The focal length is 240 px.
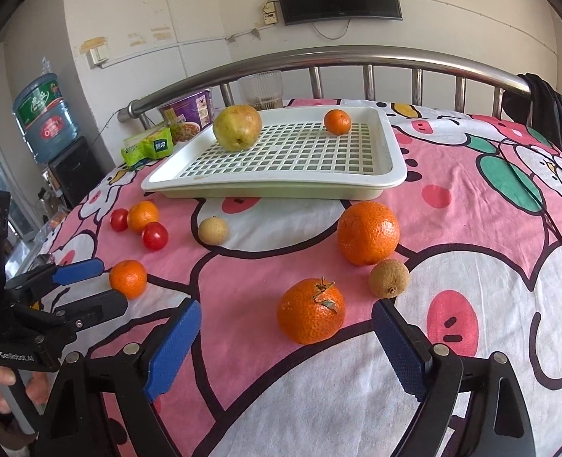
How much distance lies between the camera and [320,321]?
111 millimetres

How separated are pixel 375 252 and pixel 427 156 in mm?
216

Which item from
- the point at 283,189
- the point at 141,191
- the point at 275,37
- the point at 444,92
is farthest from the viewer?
the point at 275,37

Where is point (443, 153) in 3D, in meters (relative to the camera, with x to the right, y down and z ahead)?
(0.230, -0.109, 0.263)

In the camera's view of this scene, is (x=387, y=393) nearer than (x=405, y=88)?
Yes

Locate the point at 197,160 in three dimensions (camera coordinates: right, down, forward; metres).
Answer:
(-0.131, -0.107, 0.343)

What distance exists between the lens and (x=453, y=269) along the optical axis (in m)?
0.140

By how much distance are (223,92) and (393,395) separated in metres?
0.776

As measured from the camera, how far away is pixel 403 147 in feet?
0.943

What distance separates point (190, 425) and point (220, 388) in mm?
34

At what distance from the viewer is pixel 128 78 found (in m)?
0.733

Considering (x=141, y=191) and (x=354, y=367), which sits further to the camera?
(x=141, y=191)

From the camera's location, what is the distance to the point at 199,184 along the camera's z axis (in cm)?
22.7

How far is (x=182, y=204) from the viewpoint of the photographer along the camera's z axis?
27.2cm

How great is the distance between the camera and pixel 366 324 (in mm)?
130

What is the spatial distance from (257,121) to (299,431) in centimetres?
34.6

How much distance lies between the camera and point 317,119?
0.373m

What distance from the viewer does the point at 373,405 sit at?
92mm

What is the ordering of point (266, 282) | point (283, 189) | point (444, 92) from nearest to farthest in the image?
point (266, 282)
point (283, 189)
point (444, 92)

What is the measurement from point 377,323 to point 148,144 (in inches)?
18.67

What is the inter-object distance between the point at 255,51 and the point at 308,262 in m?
1.764

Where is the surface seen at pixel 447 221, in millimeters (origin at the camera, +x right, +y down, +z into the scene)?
(152, -8, 175)

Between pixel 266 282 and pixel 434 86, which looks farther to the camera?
pixel 434 86
